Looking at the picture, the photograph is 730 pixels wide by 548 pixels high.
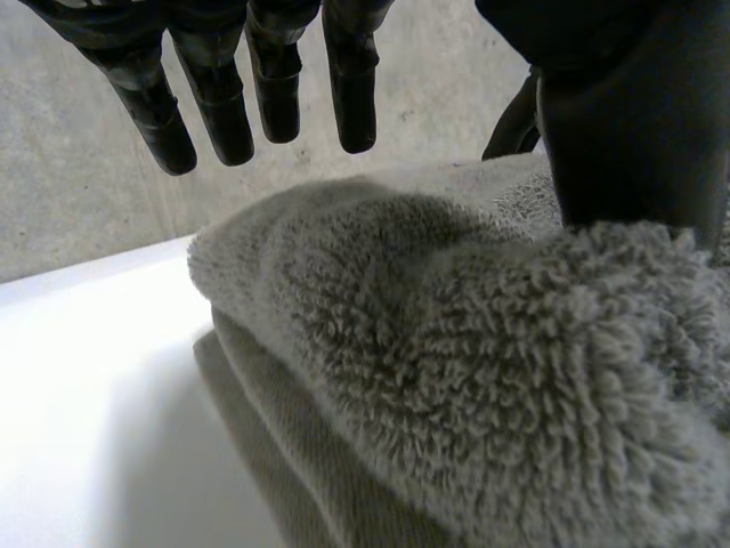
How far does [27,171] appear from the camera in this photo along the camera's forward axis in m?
0.506

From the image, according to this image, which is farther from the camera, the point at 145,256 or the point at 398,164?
the point at 398,164

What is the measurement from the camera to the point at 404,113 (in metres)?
0.763

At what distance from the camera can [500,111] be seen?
0.881 meters

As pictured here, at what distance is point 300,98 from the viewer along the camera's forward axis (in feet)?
2.168

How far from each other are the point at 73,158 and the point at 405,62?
516 mm

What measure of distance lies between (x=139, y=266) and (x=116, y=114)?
0.197 meters

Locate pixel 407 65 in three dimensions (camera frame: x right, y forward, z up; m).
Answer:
(0.070, 0.748, 0.356)

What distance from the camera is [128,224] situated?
0.570 meters

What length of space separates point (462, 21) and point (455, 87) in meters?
0.113

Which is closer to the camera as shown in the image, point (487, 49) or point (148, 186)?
point (148, 186)

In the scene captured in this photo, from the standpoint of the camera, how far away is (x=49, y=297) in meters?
0.445

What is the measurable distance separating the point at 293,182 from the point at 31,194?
1.071ft

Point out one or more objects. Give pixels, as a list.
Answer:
- towel [456,378]

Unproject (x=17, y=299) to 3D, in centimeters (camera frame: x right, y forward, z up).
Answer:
(-35.4, 45.0, -2.2)

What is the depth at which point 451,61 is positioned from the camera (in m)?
0.794

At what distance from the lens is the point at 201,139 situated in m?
0.597

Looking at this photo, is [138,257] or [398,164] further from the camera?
[398,164]
